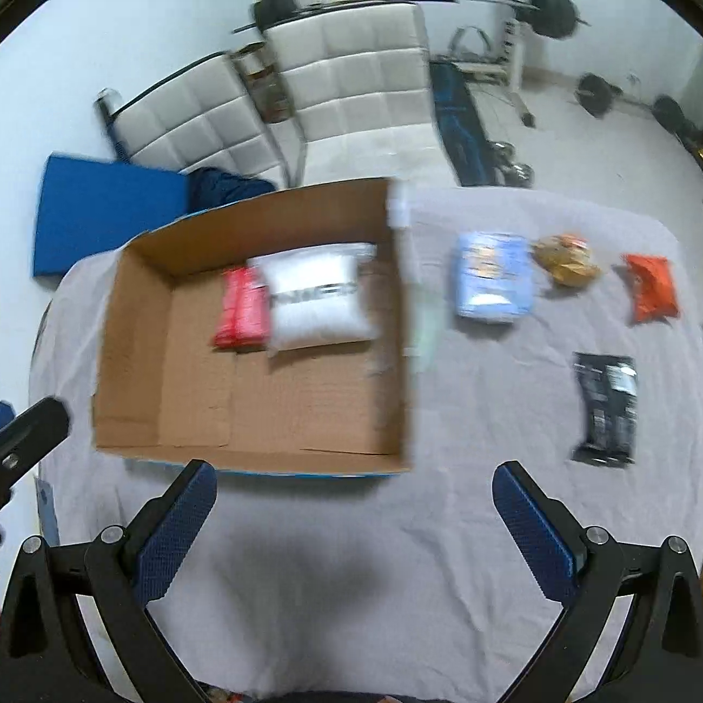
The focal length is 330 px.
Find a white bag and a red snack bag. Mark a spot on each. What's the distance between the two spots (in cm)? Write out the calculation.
White bag: at (318, 300), depth: about 31.0 cm
Red snack bag: at (243, 314), depth: about 35.6 cm
Difference in the image plane: about 9.0 cm
Depth difference = 35.6 - 31.0 = 4.6 cm
Total distance = sqrt(difference in the image plane^2 + depth difference^2) = sqrt(9.0^2 + 4.6^2) = 10.1 cm
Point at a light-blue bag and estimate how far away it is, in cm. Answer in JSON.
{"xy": [494, 276], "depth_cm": 31.0}
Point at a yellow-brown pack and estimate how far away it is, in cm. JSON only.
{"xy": [567, 260], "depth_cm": 29.4}
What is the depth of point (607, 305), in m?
0.304
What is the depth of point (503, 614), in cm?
25.5
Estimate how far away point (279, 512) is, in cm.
32.7
